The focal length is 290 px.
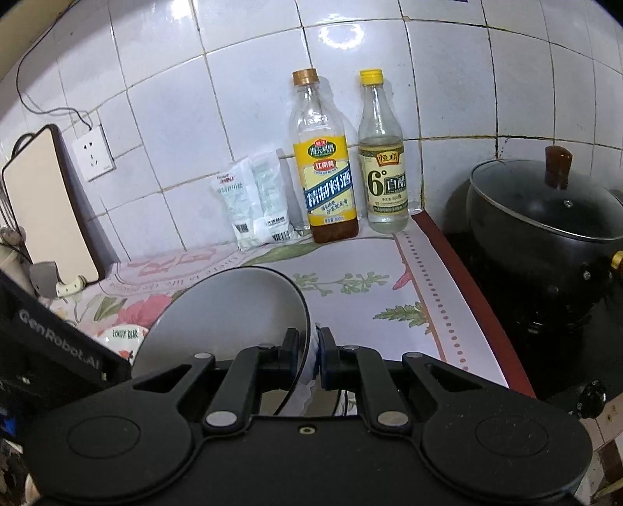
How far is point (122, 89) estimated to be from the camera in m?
0.34

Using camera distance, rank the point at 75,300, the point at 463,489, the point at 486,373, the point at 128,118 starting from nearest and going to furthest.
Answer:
the point at 463,489 < the point at 486,373 < the point at 128,118 < the point at 75,300

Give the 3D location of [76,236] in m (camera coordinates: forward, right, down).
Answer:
(0.455, -0.472, -0.070)

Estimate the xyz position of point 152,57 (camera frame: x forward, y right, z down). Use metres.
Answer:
(0.319, -0.246, -0.338)

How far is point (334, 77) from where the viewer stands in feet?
1.16

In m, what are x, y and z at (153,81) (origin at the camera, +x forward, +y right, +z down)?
(0.344, -0.246, -0.304)

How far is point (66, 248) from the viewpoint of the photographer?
1.544 ft

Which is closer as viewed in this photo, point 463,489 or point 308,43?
point 463,489

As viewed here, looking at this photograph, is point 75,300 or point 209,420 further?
point 75,300

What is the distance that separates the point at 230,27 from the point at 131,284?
1.534 feet

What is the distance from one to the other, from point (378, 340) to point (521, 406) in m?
0.23

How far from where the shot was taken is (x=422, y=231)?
0.42m

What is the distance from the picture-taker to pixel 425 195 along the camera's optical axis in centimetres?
45.8

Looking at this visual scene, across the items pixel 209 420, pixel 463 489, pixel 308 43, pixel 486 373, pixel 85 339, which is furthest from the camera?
pixel 308 43

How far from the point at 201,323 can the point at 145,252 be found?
0.46 meters

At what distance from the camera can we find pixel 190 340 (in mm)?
171

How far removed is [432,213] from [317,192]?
0.723 ft

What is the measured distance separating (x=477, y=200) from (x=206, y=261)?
424 millimetres

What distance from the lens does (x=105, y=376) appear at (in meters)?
0.08

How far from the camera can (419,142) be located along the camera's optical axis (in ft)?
1.33

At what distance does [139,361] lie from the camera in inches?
5.66

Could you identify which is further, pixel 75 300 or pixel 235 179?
pixel 75 300

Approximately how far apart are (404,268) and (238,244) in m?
0.27
